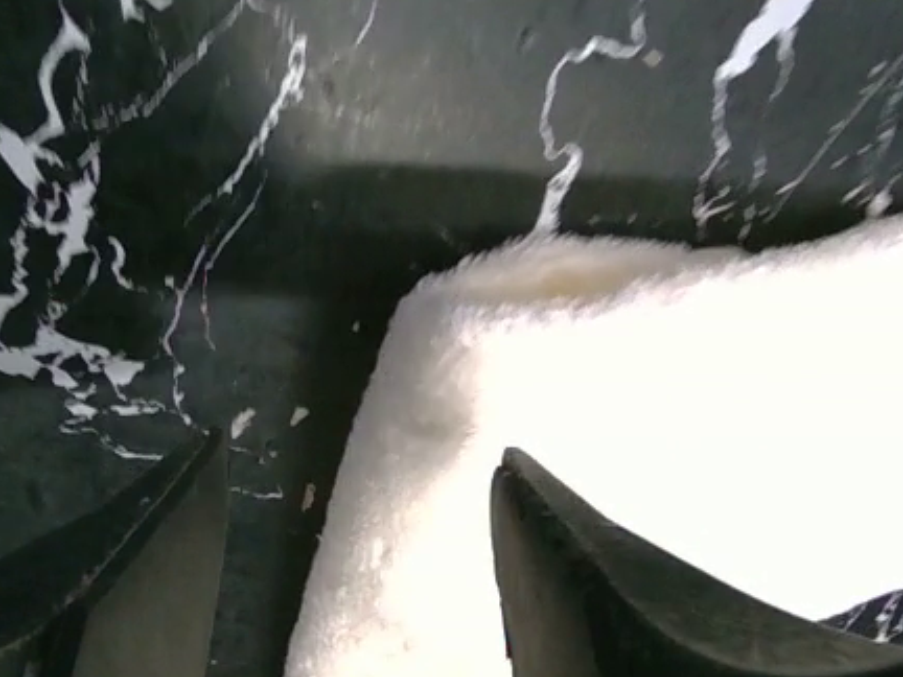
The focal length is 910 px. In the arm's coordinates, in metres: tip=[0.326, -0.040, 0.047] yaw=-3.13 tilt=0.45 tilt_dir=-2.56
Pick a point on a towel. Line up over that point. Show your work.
Towel: pixel (901, 404)
Going straight down, the gripper lands at: (296, 354)
Error right in the image ≈ 0.161 m
Error up in the image ≈ -0.053 m
Image right, in the arm's axes = (cos(yaw), sin(yaw)) = (cos(-3.13), sin(-3.13)) = (-1.000, -0.012)
Image up, in the arm's axes = (-sin(yaw), cos(yaw)) = (0.012, -1.000)
Move = error right × image right + error up × image up = 0.161 × (-1.000, -0.012) + (-0.053) × (0.012, -1.000) = (-0.162, 0.051) m
New position = tip + move = (0.326, -0.040) + (-0.162, 0.051) = (0.164, 0.011) m
Distance to move = √((-0.162)² + 0.051²) = 0.170 m
Already lined up (within 0.02 m)? 0.170 ≥ 0.02, so no
